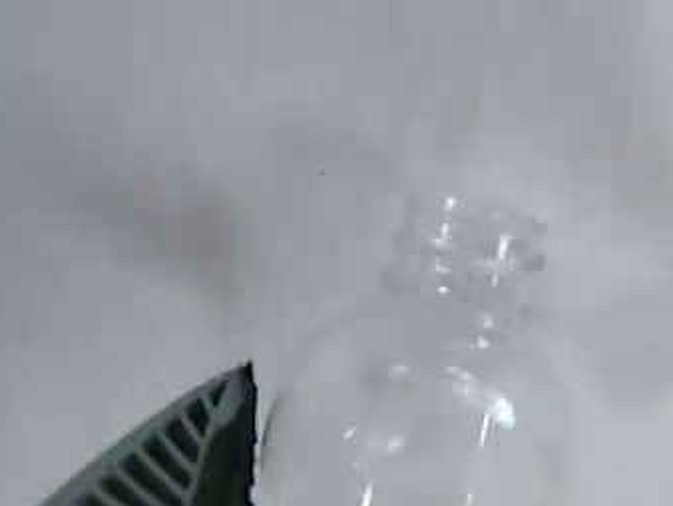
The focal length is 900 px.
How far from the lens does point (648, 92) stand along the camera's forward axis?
0.136 meters

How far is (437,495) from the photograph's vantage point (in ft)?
0.483

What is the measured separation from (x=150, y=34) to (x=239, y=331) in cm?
4.6

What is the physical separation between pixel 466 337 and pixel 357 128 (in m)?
0.037

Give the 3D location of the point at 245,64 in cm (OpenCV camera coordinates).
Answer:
(-1.3, -2.7, 13.1)

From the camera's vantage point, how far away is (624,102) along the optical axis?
0.445ft

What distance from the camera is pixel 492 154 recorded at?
136mm

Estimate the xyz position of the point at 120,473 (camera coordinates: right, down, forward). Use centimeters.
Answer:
(-2.4, 2.5, 10.1)

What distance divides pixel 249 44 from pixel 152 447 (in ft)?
0.193

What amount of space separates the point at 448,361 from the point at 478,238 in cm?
2.0

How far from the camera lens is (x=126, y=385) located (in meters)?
0.140

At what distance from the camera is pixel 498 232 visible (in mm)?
138

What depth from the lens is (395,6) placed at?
5.13 inches

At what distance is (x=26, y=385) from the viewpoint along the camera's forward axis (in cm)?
13.8

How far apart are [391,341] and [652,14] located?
6.2 centimetres

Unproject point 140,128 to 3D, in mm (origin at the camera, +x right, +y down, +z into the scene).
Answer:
(-29, -18, 131)

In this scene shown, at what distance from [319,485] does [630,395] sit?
0.052 metres

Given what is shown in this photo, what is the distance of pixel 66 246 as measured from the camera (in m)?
0.134
